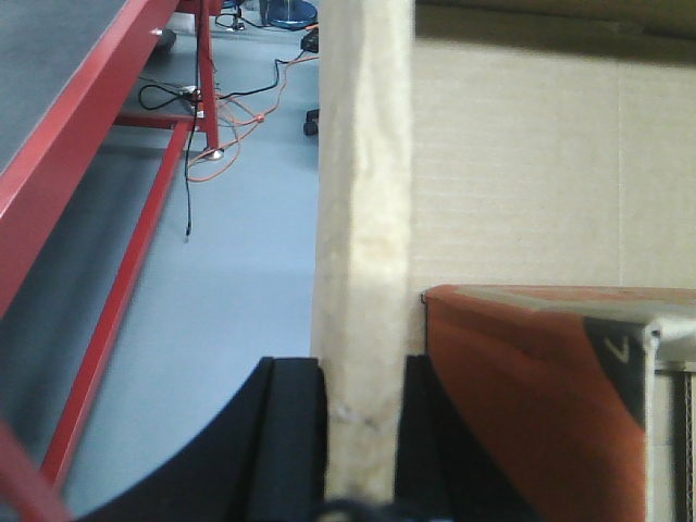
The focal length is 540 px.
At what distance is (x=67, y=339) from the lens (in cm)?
148.2

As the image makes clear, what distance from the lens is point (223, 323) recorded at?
58.06 inches

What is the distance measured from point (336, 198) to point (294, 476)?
52 millimetres

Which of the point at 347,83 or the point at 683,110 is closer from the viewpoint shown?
the point at 347,83

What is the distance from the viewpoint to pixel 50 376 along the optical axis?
1375mm

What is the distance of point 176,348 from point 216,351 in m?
0.104

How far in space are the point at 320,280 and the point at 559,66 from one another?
0.202 metres

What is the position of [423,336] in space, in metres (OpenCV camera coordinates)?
(0.047, 0.053, 0.284)

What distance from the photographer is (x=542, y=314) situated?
137mm

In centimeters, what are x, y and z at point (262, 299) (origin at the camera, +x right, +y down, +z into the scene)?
(-21.4, 18.4, 157.4)

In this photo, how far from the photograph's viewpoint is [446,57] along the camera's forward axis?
28.0 centimetres

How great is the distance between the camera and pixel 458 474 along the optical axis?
0.076 metres

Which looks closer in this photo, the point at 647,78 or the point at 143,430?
the point at 647,78

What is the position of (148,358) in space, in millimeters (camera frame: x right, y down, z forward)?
(-487, 316, 1401)

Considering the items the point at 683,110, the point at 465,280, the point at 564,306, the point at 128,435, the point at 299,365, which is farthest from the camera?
the point at 128,435

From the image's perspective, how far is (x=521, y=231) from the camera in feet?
0.865

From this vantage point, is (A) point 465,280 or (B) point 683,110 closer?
(A) point 465,280

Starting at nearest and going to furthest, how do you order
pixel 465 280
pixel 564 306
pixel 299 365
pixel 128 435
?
pixel 299 365
pixel 564 306
pixel 465 280
pixel 128 435

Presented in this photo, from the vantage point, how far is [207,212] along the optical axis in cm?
177.7

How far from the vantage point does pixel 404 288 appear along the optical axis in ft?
0.306

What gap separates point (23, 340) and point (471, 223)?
1.637 meters

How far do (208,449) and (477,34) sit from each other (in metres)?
0.256

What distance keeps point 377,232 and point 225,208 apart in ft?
5.647
